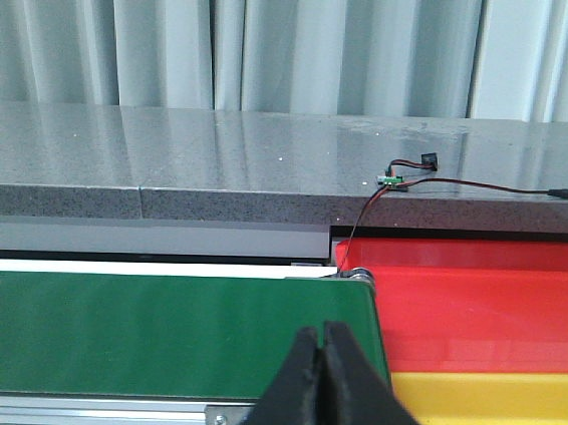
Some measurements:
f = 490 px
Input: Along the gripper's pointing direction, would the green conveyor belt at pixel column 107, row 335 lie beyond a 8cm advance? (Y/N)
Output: Y
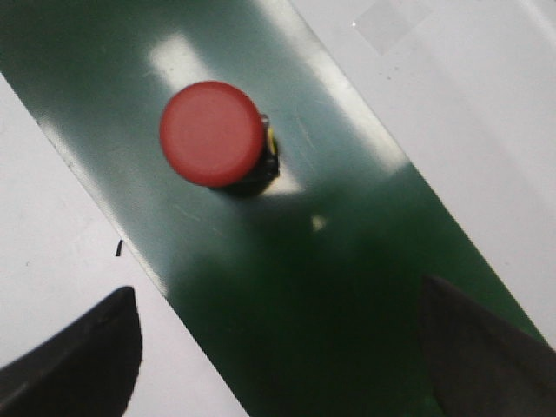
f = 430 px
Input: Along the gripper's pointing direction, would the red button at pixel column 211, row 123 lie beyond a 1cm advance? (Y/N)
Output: Y
